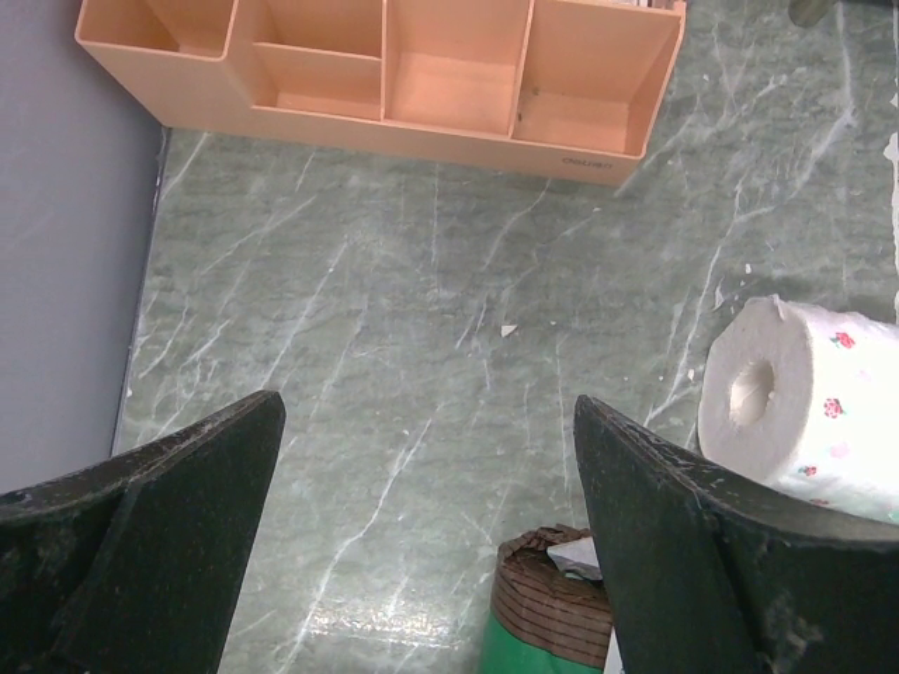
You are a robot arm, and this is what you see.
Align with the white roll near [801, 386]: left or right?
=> I'd say right.
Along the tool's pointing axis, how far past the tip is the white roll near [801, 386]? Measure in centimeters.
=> 7.0 centimeters more.
